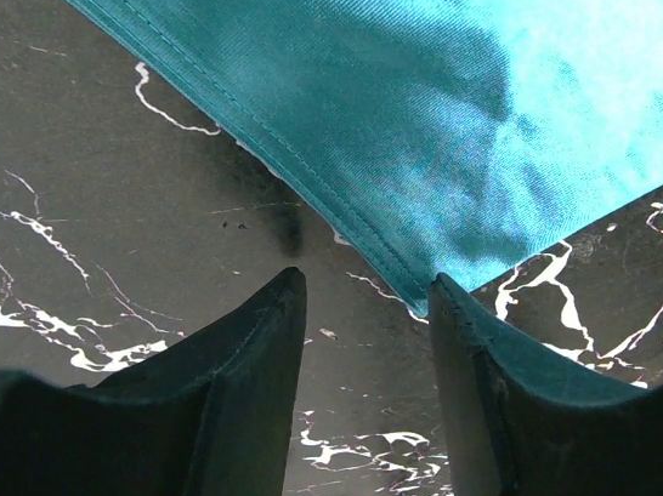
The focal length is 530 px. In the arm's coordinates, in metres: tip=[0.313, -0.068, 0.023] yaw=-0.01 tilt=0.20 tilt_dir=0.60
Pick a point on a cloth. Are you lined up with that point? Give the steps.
Cloth: pixel (477, 73)
Going straight down, the gripper lands at: (360, 255)
Offset right in the picture ≈ 0.026 m
Offset up in the picture ≈ 0.058 m
Picture right, in the arm's axes = (cos(yaw), sin(yaw)) = (cos(-0.01), sin(-0.01)) = (1.000, -0.010)
Picture up, in the arm's axes = (-sin(yaw), cos(yaw)) = (0.010, 1.000)
Move = offset right · picture right + offset up · picture up = 0.026 · (1.000, -0.010) + 0.058 · (0.010, 1.000) = (0.027, 0.058) m
New position = tip + move = (0.313, -0.068) + (0.027, 0.058) = (0.340, -0.010) m
Distance to move = √(0.027² + 0.058²) = 0.064 m
Lined up (within 0.02 m)? 0.064 ≥ 0.02, so no
